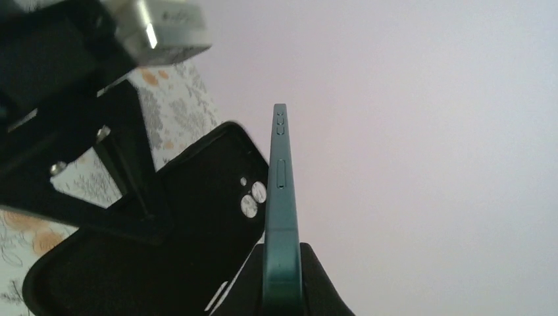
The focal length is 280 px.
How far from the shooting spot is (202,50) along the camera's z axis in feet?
0.530

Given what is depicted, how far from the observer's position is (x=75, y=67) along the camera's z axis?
90mm

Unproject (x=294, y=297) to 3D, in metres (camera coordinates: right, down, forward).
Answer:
(0.003, 0.032, 0.066)

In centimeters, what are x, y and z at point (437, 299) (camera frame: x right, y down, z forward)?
(27.4, 24.2, 48.9)

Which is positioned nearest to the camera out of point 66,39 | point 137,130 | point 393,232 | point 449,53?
point 66,39

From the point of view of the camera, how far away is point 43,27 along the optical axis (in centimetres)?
8.3

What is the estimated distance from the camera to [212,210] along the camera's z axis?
18.3cm

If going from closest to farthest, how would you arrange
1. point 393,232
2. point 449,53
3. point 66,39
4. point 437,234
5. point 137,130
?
point 66,39, point 137,130, point 449,53, point 437,234, point 393,232

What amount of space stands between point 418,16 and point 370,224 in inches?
13.85

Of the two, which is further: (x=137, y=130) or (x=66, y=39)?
(x=137, y=130)

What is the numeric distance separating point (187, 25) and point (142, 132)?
6.2cm

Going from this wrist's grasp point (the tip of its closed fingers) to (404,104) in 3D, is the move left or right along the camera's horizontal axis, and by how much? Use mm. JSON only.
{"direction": "right", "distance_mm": 199}

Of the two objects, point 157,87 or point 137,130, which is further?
point 157,87

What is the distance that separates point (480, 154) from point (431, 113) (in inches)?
3.62

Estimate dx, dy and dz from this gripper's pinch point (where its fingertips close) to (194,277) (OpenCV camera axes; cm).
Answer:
(-4.8, 2.8, 5.4)

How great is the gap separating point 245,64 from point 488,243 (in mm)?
540

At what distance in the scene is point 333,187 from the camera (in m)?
0.547

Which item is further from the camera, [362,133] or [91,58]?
[362,133]

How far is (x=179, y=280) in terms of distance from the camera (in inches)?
5.73

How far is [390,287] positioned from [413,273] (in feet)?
0.178

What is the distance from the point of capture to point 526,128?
0.385 meters

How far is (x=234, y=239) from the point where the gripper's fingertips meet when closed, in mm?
88

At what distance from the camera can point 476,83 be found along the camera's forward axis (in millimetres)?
402

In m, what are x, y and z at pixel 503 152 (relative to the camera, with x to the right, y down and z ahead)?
(0.322, -0.012, 0.404)

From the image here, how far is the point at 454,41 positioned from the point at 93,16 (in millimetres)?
459

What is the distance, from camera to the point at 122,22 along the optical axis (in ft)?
0.433

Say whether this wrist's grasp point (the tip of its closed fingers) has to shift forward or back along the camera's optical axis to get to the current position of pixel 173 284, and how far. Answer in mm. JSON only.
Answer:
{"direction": "forward", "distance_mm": 48}
